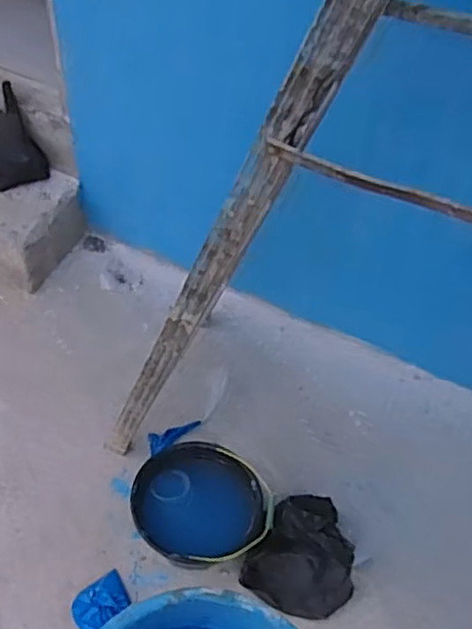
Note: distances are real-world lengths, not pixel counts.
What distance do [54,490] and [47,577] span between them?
202 millimetres

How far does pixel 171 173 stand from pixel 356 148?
0.595 meters

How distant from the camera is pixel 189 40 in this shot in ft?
5.437

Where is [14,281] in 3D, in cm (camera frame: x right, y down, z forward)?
(-65.7, -8.8, 193.5)

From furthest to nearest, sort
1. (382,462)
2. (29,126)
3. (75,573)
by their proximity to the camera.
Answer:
(29,126), (382,462), (75,573)

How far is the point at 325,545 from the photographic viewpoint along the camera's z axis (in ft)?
4.597

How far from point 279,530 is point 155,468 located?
30.7 cm

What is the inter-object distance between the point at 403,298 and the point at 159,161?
788 millimetres

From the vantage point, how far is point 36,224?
6.018 feet

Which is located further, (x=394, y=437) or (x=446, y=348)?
(x=446, y=348)

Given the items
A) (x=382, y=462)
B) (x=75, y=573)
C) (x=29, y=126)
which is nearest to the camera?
(x=75, y=573)

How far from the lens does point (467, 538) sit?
156.1 centimetres

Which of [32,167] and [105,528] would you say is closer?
[105,528]

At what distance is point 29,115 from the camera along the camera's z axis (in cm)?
186.9

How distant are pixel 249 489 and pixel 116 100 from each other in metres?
1.052

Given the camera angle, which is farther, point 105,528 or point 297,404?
point 297,404

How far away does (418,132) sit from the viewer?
147.7 centimetres

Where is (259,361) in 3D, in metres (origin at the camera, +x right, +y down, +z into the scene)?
(0.059, 0.138, 1.806)

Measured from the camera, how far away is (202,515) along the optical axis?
53.87 inches

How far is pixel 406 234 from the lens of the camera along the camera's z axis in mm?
1899

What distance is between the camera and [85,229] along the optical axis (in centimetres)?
203.3

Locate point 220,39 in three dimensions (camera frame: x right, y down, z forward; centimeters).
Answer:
(-4.6, -61.6, 164.2)

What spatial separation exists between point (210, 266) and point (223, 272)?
0.023 m
